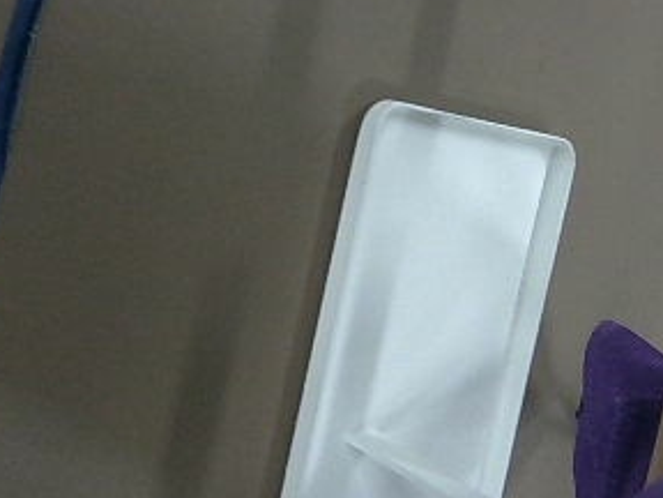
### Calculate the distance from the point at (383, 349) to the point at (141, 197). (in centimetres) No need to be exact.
I get 12 cm.

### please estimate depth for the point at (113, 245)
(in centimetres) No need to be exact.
Its depth is about 32 cm.

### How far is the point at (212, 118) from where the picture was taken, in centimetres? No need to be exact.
I'd estimate 33 cm.

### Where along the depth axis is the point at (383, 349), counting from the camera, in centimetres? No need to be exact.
That's 39 cm.

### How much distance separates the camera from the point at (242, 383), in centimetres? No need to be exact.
I'd say 36 cm.

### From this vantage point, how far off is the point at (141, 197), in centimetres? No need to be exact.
Looks like 32 cm.

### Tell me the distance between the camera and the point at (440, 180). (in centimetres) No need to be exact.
Close to 39 cm.

